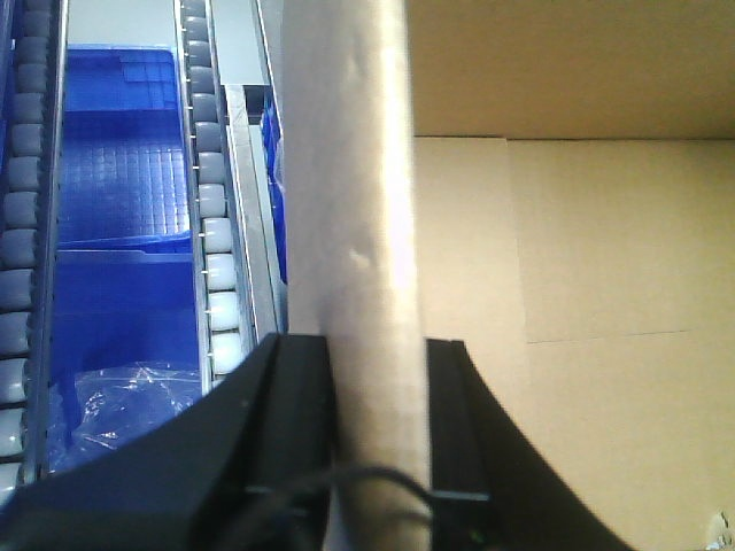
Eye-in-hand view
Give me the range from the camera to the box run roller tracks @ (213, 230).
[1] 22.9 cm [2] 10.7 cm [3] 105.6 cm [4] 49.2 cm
4
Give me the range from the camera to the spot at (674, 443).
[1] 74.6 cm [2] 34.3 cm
2
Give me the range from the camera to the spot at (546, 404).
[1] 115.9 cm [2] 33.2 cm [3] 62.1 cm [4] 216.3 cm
2
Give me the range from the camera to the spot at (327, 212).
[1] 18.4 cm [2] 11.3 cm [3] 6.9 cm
2
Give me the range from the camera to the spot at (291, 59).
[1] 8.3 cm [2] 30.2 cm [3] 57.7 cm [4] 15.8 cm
4
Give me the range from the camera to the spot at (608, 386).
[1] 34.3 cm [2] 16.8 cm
1
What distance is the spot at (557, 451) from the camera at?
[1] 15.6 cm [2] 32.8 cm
2
